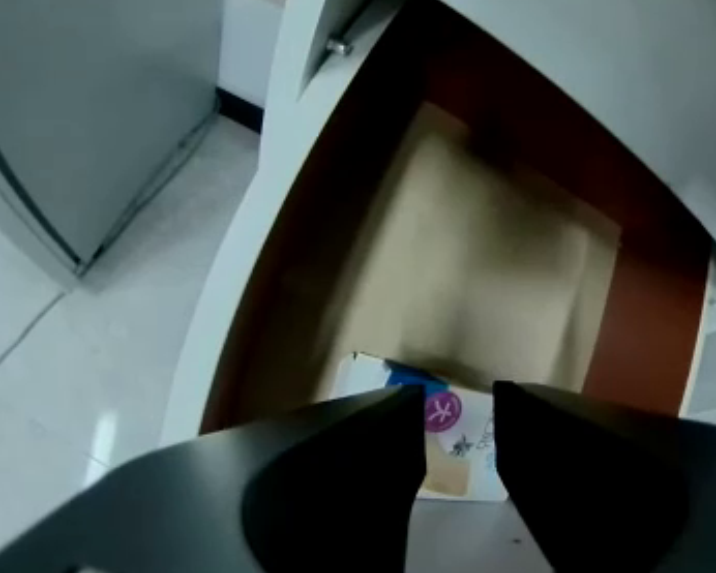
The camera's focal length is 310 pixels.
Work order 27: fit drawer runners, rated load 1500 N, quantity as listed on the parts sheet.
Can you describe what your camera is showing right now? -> I'm looking down into an open drawer with reddish-brown inner sides, a beige bottom and a pale outer front. A white box or packet with blue and purple markings is near my dark gripper fingers at the bottom of the view. Off to the left there is a shiny light floor and a grey panel.
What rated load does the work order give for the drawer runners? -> 1500 N.
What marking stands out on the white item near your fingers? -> It has a purple circle with a white symbol inside it.
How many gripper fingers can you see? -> Two fingers.
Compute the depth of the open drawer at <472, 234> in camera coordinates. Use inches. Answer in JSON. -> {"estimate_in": 9}
